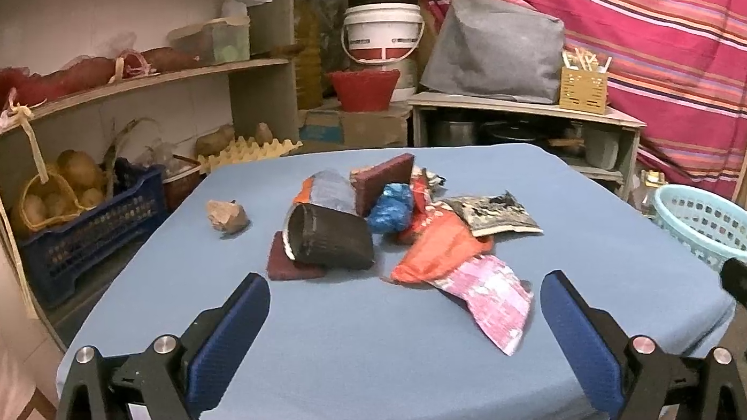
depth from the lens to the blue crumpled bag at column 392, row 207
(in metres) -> It's 0.354 m away.
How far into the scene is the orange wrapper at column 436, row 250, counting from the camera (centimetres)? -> Close to 31.9 cm.
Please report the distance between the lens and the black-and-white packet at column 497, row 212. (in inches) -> Around 15.2 in.
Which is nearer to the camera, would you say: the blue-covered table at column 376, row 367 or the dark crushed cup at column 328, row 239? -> The blue-covered table, I think.
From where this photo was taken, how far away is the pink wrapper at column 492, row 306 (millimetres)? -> It's 241 mm away.
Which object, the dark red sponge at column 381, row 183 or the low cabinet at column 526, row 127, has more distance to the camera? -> The low cabinet sits farther back.
